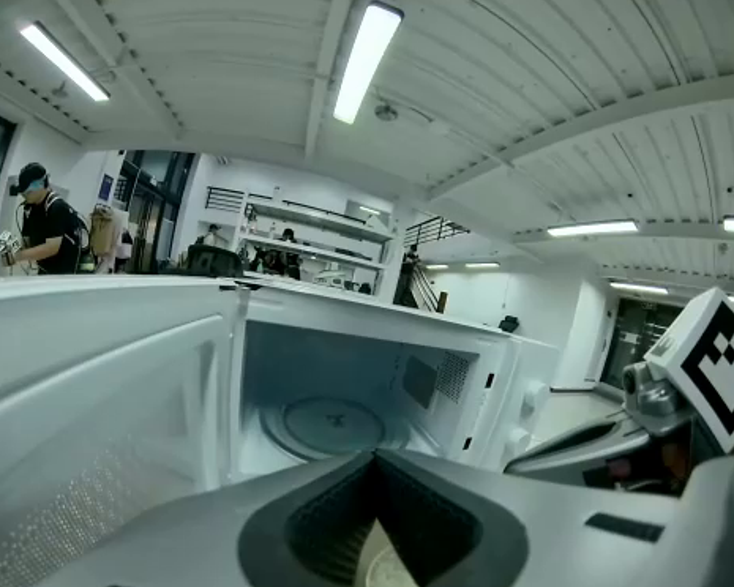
- Under 0.37 metres from the camera, the spot at pixel (329, 447)? True or false?
- True
- Estimate the camera's range to the spot at pixel (321, 190). Answer in m. Answer in a sentence.
- From where the picture was taken, the spot at pixel (321, 190) is about 5.26 metres away.
- What's the range from the camera to the spot at pixel (486, 370) (m)? Answer in a sentence.
- The depth of the spot at pixel (486, 370) is 0.30 metres.
- From this vantage point, how far off is the spot at pixel (583, 376) (m)? Answer in a sentence.
- The estimated depth of the spot at pixel (583, 376) from the camera is 3.95 metres.
- Estimate the distance from the camera to the spot at pixel (390, 142). Answer in m. Answer in a sentence.
- Seen from the camera, the spot at pixel (390, 142) lies at a depth of 2.81 metres.
- Report the depth value at the spot at pixel (234, 302). Answer in m. Answer in a sentence.
- The spot at pixel (234, 302) appears at a camera distance of 0.19 metres.
